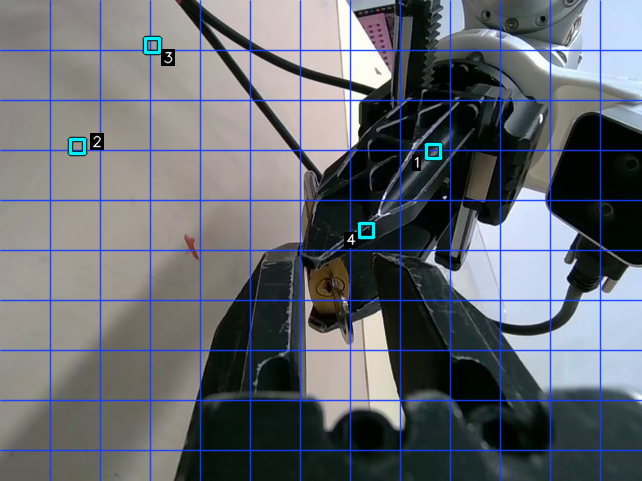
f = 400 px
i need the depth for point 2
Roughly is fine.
Approximately 183 mm
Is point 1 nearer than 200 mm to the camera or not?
Yes
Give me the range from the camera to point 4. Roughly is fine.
Approximately 94 mm
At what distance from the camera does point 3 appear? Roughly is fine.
Approximately 246 mm
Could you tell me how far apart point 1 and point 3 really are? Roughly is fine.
Approximately 214 mm
